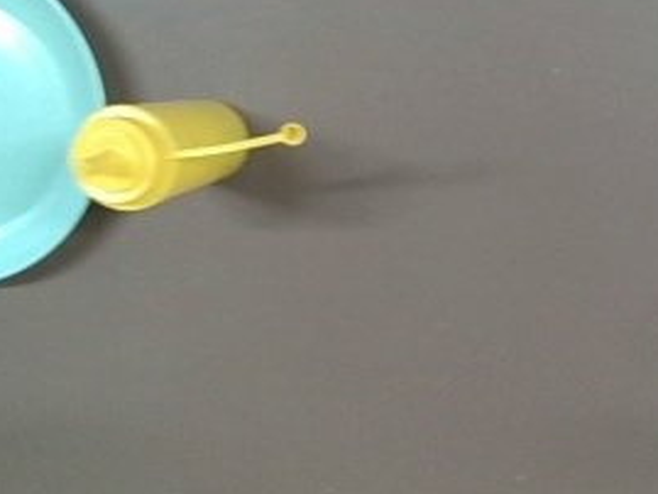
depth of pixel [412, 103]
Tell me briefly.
Pixel [412, 103] appears at a camera distance of 551 mm.

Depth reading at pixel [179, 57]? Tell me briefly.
From where the picture was taken, pixel [179, 57] is about 568 mm away.

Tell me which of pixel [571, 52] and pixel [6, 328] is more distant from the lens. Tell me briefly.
Between pixel [571, 52] and pixel [6, 328], the more distant from the lens is pixel [6, 328].

